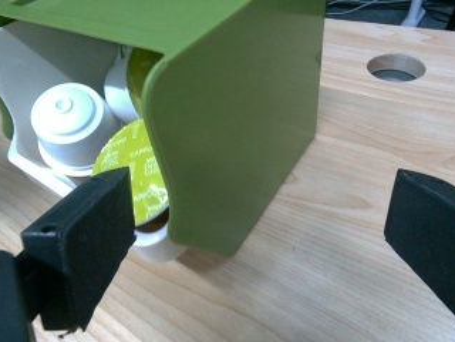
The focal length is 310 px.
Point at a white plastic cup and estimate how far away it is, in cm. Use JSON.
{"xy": [74, 121], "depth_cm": 15.7}
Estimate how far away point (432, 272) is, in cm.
7.7
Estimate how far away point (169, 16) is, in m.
0.11
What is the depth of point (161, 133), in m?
0.10
